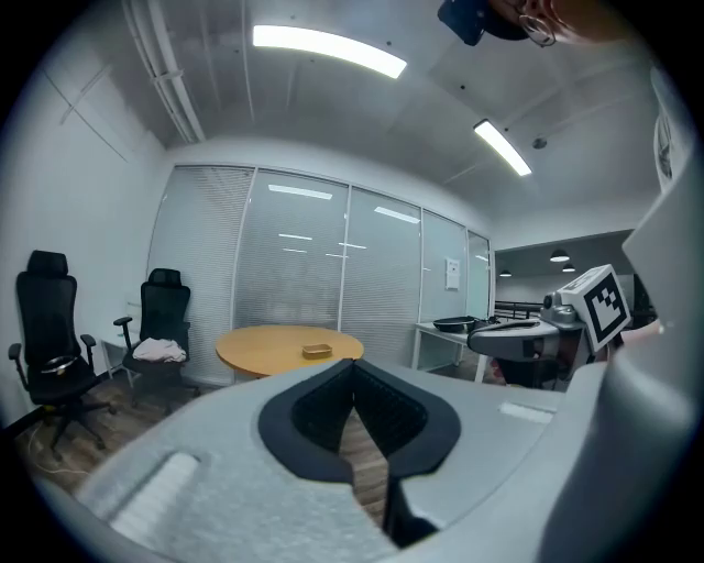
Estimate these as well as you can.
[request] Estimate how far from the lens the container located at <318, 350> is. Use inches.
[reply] 37.4 inches
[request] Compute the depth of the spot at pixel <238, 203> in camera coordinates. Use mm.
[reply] 1463 millimeters
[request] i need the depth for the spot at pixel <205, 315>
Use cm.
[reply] 133.0 centimeters
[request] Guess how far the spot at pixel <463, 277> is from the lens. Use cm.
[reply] 254.2 centimeters
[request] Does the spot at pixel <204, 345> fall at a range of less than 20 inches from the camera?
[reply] no
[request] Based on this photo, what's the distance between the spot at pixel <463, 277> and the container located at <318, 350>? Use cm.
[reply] 268.7 centimeters
